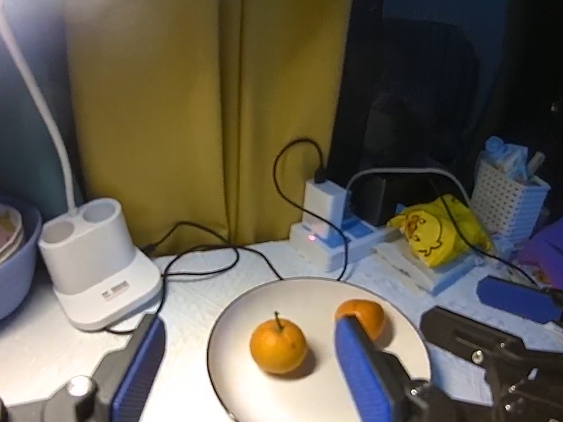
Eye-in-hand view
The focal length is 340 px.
Q1. how wide would u say the orange located at (279,347) is
In mm, please.
A1. Around 40mm, I'd say.

Q2. Which lies at the greater depth: the white basket located at (508,206) or the orange located at (279,347)?
A2. the white basket

